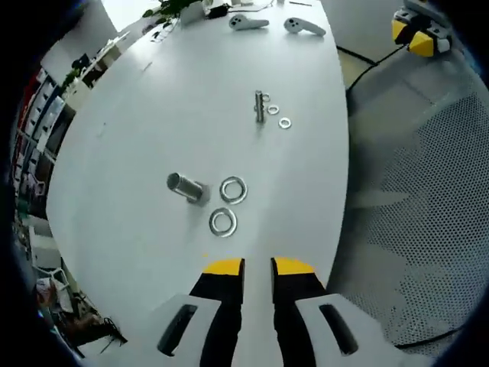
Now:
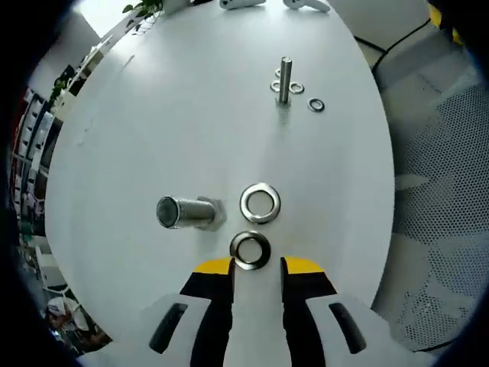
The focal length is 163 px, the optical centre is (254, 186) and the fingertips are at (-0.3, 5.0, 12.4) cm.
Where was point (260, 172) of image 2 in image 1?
[236, 169]
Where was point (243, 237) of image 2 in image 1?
[219, 213]
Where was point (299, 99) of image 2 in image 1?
[273, 119]
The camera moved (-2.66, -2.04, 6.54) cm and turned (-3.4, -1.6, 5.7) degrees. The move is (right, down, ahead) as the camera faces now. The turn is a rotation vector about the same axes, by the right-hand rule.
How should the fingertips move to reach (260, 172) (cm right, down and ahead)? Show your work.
In image 1: (236, 169)
Lens distortion: small
Corrected for the turn = (236, 169) rotated by (3.4, 1.6, -5.7) degrees = (238, 161)
Shift in x = 238 - 260 = -22 px
Pixels from centre = 238 - 254 = -16 px
Depth = (focal length * move right - pixels from centre * move ahead) / shift = (163 * (-2.66) - (-16) * 6.54) / (-22) = (-433.58 - (-104.64)) / (-22) = -328.94 / (-22) = 15.0 cm
Right of the camera = (x - centre x) * depth / focal length = (260 - 254) * 15.0 / 163 = 0.6 cm
Down from the camera = (y - centre y) * depth / focal length = (172 - 186) * 15.0 / 163 = -1.3 cm
From the fingertips = (right, down, depth) - fingertips = (0.6, -1.3, 15.0) - (-0.3, 5.0, 12.4) = (0.9, -6.3, 2.6) cm
Would closing now pinch that exact spot? no
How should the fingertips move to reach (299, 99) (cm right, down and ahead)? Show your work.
In image 1: (273, 119)
Lens distortion: too large to triangulate
Estimated depth: about 16.4 cm
Right of the camera: about 5.1 cm
Down from the camera: about -10.1 cm
From the fingertips = (right, down, depth) - fingertips = (5.1, -10.1, 16.4) - (-0.3, 5.0, 12.4) = (5.4, -15.1, 4.0) cm
Would closing now pinch that exact spot? no
